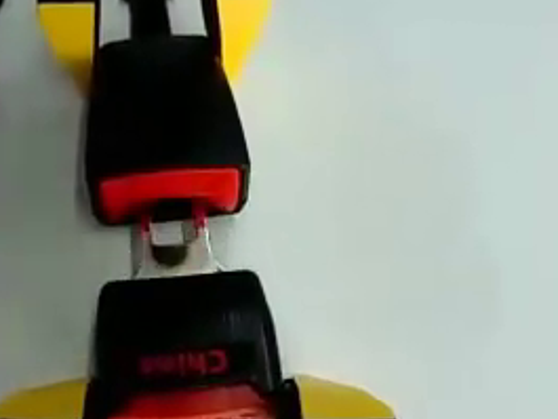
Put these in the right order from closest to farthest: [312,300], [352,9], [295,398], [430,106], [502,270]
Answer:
[295,398], [312,300], [502,270], [430,106], [352,9]

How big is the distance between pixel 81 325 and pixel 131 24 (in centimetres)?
13.9

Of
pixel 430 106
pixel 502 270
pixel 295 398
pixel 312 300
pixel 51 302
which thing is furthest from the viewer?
pixel 430 106

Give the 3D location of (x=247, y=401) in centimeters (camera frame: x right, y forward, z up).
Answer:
(-0.6, 11.1, -5.1)

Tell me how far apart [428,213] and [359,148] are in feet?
0.133

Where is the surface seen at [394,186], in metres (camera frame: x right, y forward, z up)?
(0.049, 0.183, 0.009)

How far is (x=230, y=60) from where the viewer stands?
6.55 inches

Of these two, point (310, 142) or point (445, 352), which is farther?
point (310, 142)

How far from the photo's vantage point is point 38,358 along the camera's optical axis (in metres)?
0.121

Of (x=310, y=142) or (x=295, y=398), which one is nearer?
(x=295, y=398)

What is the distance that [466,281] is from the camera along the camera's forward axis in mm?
170

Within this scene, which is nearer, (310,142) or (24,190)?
(24,190)

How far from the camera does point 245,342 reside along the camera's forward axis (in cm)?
11.7

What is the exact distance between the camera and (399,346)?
0.497ft

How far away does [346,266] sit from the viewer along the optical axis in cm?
16.1

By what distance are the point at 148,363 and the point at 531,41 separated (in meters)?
0.322

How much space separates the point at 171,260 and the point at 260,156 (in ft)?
0.191

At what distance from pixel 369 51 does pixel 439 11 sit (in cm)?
8.1

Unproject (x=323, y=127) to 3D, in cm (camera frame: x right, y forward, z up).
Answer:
(2.0, 19.0, 3.5)

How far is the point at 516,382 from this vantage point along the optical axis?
0.154 meters

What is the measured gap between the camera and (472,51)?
0.245m

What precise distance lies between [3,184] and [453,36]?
0.256 m

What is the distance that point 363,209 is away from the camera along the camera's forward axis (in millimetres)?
175
